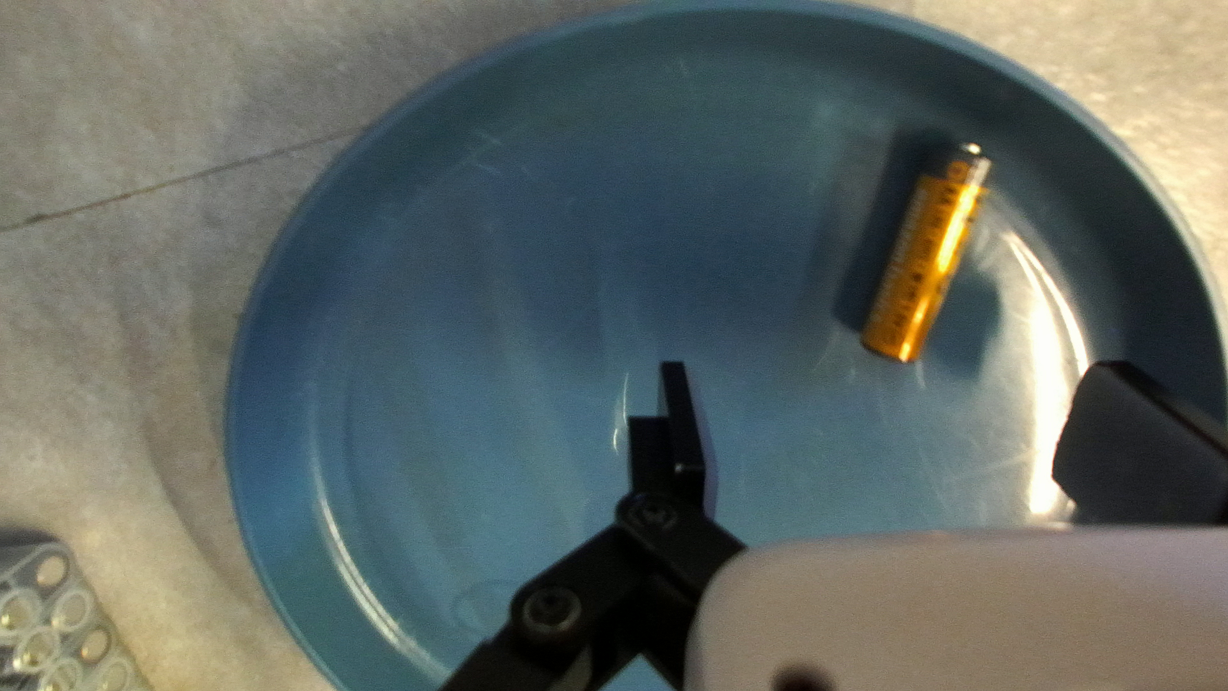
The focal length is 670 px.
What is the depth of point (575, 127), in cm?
15.8
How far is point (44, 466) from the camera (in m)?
0.211
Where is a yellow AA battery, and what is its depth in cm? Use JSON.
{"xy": [931, 238], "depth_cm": 14.8}
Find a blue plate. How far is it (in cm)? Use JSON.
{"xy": [616, 210], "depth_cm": 16.5}
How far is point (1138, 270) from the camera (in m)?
0.151
